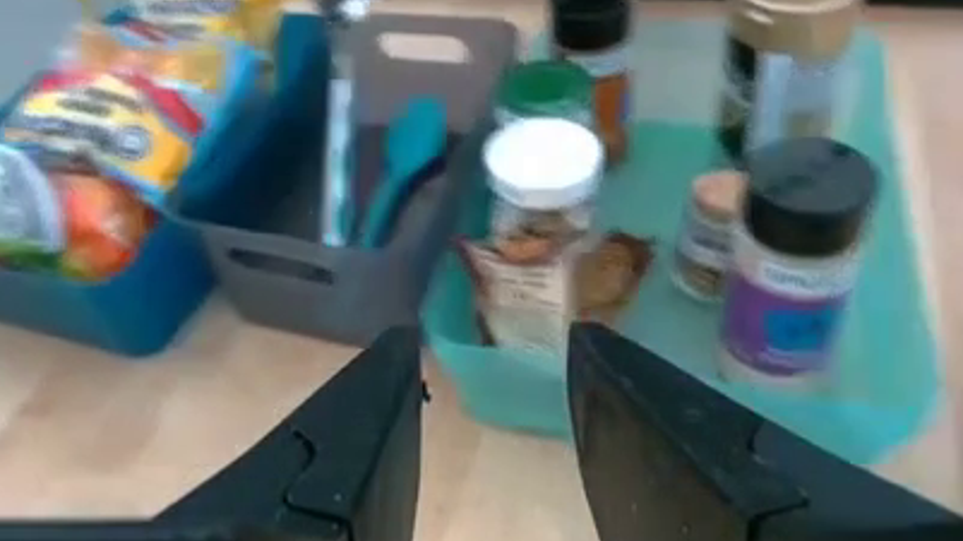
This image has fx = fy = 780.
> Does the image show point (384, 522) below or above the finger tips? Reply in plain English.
Point (384, 522) appears below the finger tips in the image.
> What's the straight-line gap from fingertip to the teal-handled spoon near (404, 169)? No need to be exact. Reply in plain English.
It measures 14 inches.
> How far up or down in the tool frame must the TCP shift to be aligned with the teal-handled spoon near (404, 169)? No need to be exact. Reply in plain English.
Move the gripper 3 inches down.
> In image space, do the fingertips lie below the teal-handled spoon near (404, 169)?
Yes.
